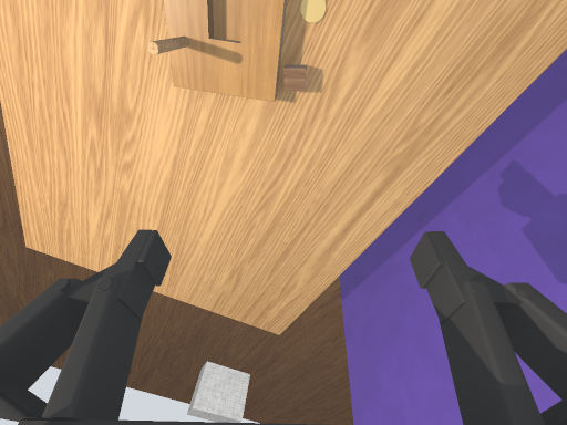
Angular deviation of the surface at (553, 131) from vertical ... 0°
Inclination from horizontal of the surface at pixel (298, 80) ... 0°
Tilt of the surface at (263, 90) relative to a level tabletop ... 0°
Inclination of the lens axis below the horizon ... 53°
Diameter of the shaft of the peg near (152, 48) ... 0.9 cm
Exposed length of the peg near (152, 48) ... 6.7 cm
